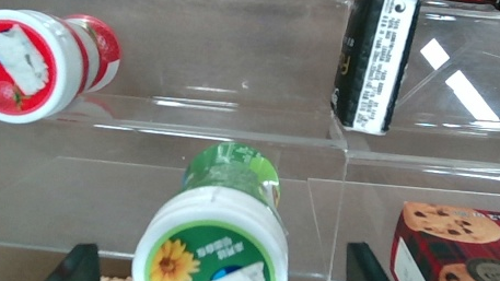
Q: From the fingertips, how far forward (along the gripper axis) is the cookie box near (492, 266) in mm? Return JSON.
A: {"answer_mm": 13}
Q: What's the left-right and up-down distance between where the gripper is pointing and the cookie box near (492, 266) in mm? Return JSON. Use signs: + is left and down.
A: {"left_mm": -107, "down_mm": 14}
